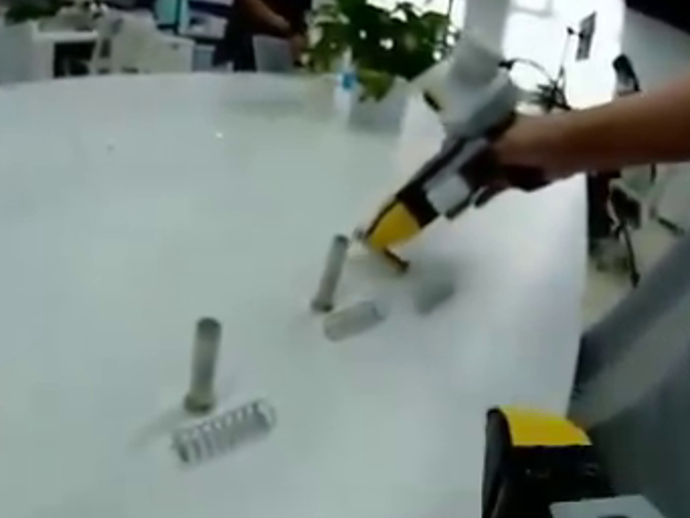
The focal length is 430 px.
Operator: Judge whether the surface at <349, 215> lies more than 0.6 m away from the camera.
Robot: No
Operator: Is the surface at <164, 51> less than 5 m away from where the picture was taken?
Robot: Yes
Operator: Depth reading at the surface at <255, 90>? In m, please. Use a full sentence.
Robot: The distance between the lens and the surface at <255, 90> is 1.116 m.
Operator: camera to the surface at <421, 49> distance pls
In m, please. Use a full sentence.
Robot: The distance between the camera and the surface at <421, 49> comes out to 0.860 m.
Operator: distance camera the surface at <427, 328>
In m, please. Use a full sentence.
Robot: The camera is separated from the surface at <427, 328> by 0.329 m.
Operator: Which is farther out, the surface at <31, 144> or the surface at <395, 79>? Use a full sentence.
Robot: Of the surface at <31, 144> and the surface at <395, 79>, the more distant from the viewpoint is the surface at <395, 79>.
Operator: Calculate the distance from the surface at <421, 49> to the surface at <164, 51>. In m, please. Use a full sentence.
Robot: Taking depth into account, the surface at <421, 49> and the surface at <164, 51> are 2.528 m apart.
